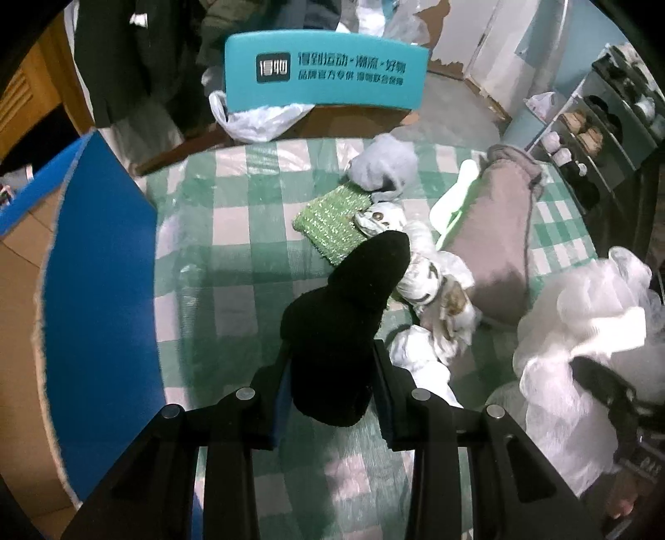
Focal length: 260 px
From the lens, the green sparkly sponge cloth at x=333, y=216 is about 20.5 centimetres away.
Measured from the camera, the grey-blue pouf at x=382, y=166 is 17.6 centimetres away.
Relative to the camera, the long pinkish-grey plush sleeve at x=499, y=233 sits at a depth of 20.2 centimetres.
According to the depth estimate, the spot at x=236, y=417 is 6.5 centimetres from the camera.
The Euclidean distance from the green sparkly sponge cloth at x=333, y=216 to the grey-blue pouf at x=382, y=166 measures 5.8 centimetres.
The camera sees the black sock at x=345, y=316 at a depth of 9.0 centimetres.
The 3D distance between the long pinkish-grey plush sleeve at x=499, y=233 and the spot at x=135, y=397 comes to 31.4 centimetres.
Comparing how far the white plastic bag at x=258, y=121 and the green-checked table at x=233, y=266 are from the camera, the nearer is the green-checked table.
